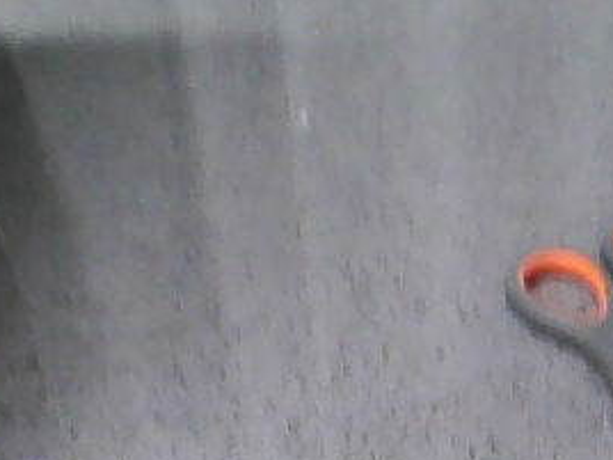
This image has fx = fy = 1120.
closer one? pixel x=126, y=110 / pixel x=14, y=255
Answer in a sentence.
That's pixel x=14, y=255.
how far away is pixel x=428, y=303 from the camera in this shot
Tell me briefly.
Close to 429 millimeters.
Report the depth value at pixel x=275, y=129. Tell me briefly.
Estimated at 540 millimeters.
how about pixel x=136, y=282, is it farther than 300 millimeters from the camera
Answer yes or no.
Yes.
Between pixel x=291, y=159 and pixel x=126, y=110, how far is it? Tell me briefly.
94 millimeters
What is the depth value of pixel x=586, y=78? Answer in a sentence.
Its depth is about 561 millimeters.
